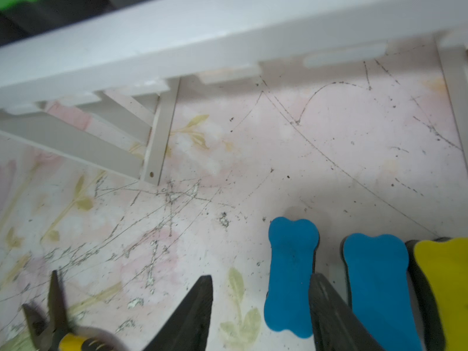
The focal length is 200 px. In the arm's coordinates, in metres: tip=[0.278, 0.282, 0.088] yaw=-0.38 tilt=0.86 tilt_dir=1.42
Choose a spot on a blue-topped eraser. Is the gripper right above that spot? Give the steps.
Blue-topped eraser: pixel (291, 274)
Where the gripper would land: (278, 275)
Offset right in the image ~ 0.008 m
Offset up in the image ~ 0.001 m
Image right, in the arm's axes = (cos(yaw), sin(yaw)) = (cos(-0.38), sin(-0.38)) = (0.929, -0.371)
Image up, in the arm's axes = (-sin(yaw), cos(yaw)) = (0.371, 0.929)
Move = offset right * image right + offset up * image up = 0.008 * (0.929, -0.371) + 0.001 * (0.371, 0.929) = (0.008, -0.002) m
Target = tip + move = (0.278, 0.282) + (0.008, -0.002) = (0.286, 0.280) m
Distance to move = sqrt(0.008**2 + (-0.002)**2) = 0.008 m
Lined up (within 0.02 m)? 0.008 < 0.02, so yes
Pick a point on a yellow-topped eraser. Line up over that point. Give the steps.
Yellow-topped eraser: pixel (459, 290)
Where the gripper would land: (278, 275)
Offset right in the image ~ 0.105 m
Offset up in the image ~ -0.004 m
Image right, in the arm's axes = (cos(yaw), sin(yaw)) = (cos(-0.38), sin(-0.38)) = (0.929, -0.371)
Image up, in the arm's axes = (-sin(yaw), cos(yaw)) = (0.371, 0.929)
Move = offset right * image right + offset up * image up = 0.105 * (0.929, -0.371) + (-0.004) * (0.371, 0.929) = (0.096, -0.043) m
Target = tip + move = (0.278, 0.282) + (0.096, -0.043) = (0.374, 0.239) m
Distance to move = sqrt(0.096**2 + (-0.043)**2) = 0.105 m
Lined up already (within 0.02 m)? 0.105 >= 0.02, so no
